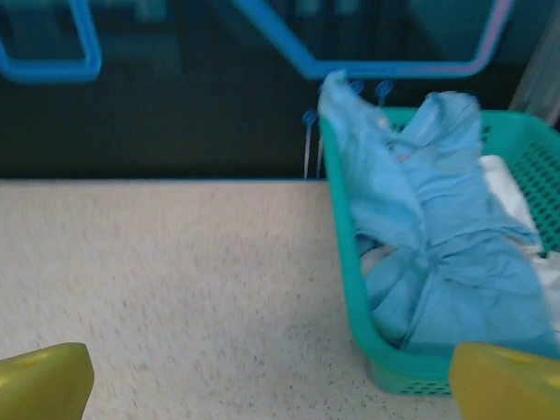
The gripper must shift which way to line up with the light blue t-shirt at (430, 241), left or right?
right
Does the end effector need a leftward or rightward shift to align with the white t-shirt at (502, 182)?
right
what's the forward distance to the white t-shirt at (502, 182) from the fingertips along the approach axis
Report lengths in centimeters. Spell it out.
thirty-three centimetres
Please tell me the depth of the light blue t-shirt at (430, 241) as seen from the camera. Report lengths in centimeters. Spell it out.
thirty-four centimetres
